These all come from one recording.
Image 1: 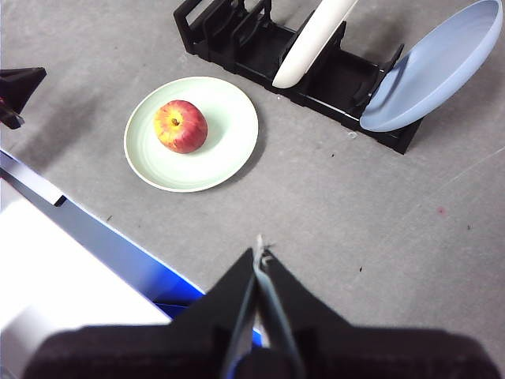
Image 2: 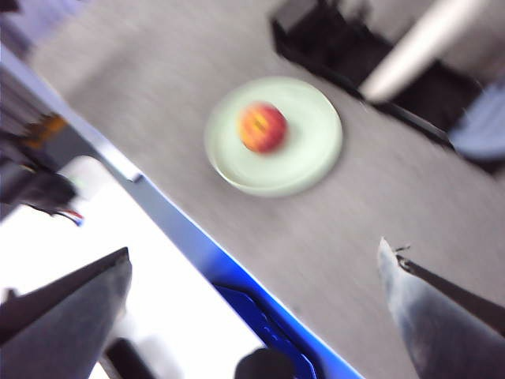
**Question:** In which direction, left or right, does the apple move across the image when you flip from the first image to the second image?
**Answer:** right

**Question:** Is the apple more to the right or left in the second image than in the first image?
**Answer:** right

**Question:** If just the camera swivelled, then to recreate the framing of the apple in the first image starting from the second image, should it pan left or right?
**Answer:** right

